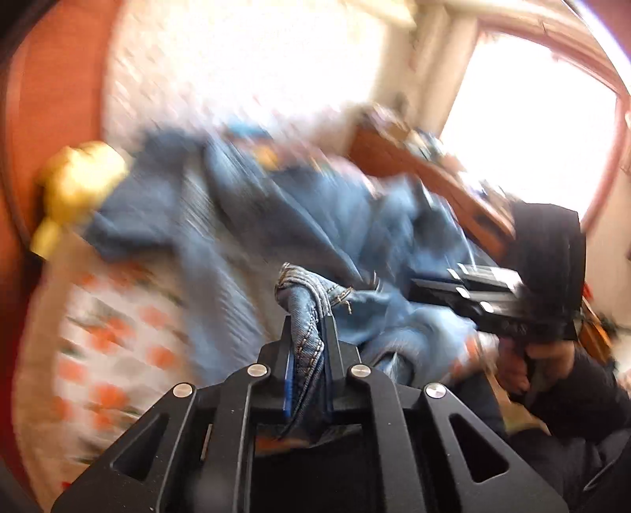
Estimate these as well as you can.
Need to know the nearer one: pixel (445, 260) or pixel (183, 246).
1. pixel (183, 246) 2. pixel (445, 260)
1. pixel (183, 246)
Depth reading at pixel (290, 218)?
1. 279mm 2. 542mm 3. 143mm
1. 279mm
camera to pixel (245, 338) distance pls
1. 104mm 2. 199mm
2. 199mm
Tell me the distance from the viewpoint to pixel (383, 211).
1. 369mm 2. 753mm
1. 369mm
